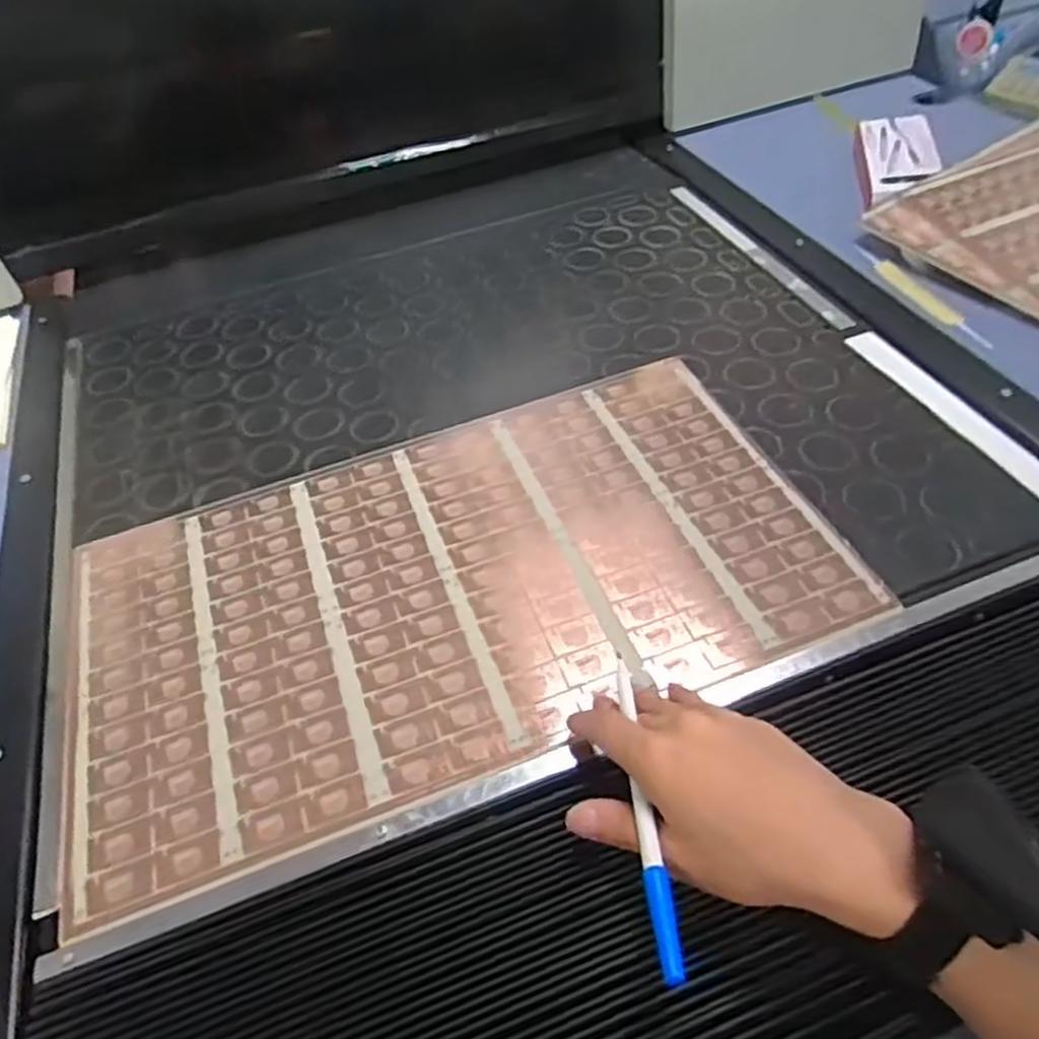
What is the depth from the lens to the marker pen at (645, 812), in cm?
38.9
